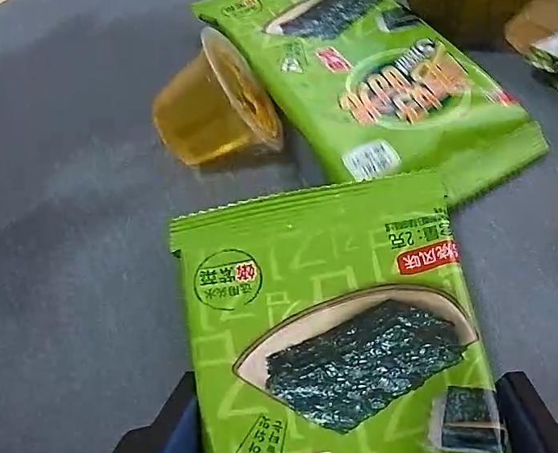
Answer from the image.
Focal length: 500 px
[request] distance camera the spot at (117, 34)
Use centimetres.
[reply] 22.5cm.
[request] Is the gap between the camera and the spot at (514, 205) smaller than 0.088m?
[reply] No.
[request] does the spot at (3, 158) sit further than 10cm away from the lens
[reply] Yes.
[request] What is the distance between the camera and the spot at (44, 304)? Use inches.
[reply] 5.6in.
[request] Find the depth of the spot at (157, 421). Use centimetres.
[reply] 9.6cm.
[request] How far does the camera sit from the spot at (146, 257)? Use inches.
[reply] 5.7in.
